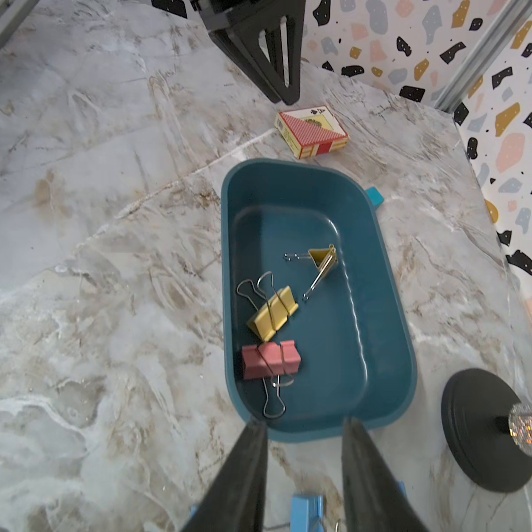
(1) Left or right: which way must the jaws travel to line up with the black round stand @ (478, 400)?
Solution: Hmm, right.
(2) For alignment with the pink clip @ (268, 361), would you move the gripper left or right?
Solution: Easy: left.
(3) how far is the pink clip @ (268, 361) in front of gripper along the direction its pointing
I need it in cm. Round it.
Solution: 14 centimetres more.
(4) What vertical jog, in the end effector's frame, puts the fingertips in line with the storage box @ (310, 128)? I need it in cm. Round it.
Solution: It's 6 centimetres up in the gripper's frame.
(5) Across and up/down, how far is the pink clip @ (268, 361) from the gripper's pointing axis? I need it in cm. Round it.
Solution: It's 3 centimetres left and 10 centimetres down in the gripper's frame.
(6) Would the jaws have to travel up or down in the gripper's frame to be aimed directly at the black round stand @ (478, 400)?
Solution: Move the gripper down.
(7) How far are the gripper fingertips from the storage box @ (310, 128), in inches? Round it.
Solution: The storage box @ (310, 128) is 16 inches away.
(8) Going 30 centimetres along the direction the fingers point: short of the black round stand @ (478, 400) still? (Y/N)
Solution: N
